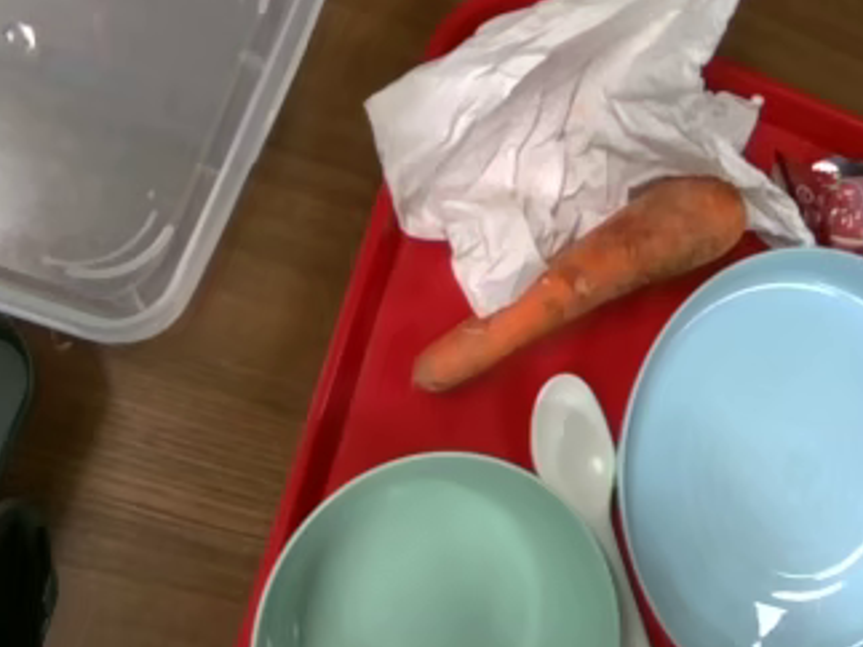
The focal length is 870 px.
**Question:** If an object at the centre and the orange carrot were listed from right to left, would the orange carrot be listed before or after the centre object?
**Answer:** Before

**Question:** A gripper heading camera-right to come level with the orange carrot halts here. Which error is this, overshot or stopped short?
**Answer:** Stopped short

